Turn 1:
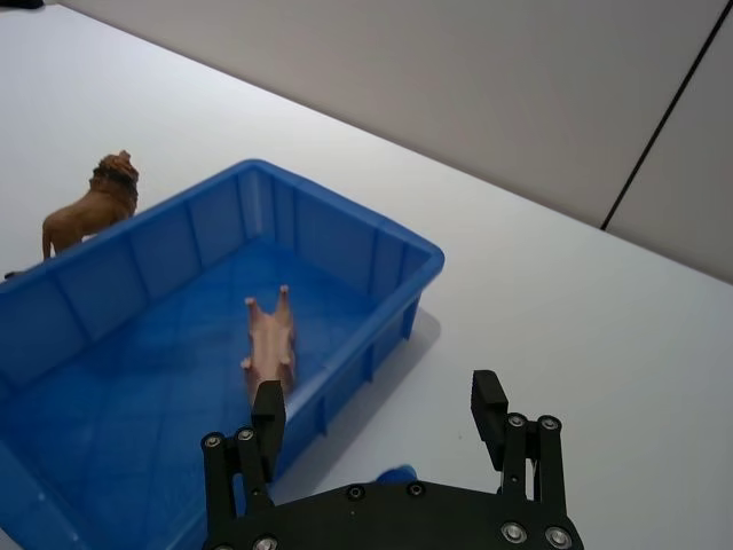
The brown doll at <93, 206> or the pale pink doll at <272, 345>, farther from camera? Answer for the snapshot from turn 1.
brown doll
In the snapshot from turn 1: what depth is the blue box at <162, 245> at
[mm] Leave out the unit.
309
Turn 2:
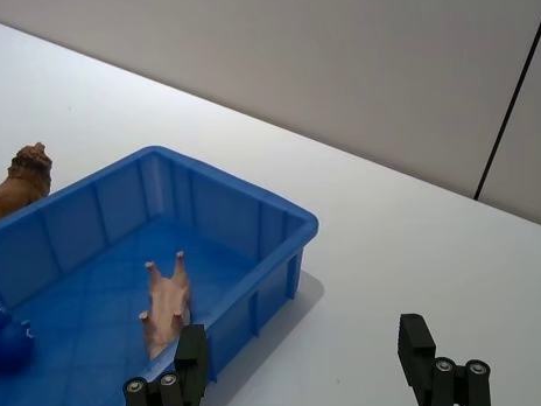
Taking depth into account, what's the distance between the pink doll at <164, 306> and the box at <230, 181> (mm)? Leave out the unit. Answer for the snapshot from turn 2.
114
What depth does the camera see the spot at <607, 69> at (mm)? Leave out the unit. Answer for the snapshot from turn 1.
384
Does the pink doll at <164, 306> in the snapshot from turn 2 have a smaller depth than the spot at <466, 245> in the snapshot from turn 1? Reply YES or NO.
YES
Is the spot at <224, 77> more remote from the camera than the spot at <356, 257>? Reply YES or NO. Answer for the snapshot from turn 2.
YES
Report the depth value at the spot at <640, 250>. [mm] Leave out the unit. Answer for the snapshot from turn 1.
431
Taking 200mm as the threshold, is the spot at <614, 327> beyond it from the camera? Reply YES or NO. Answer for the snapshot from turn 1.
YES
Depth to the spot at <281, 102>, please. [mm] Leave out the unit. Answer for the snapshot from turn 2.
607
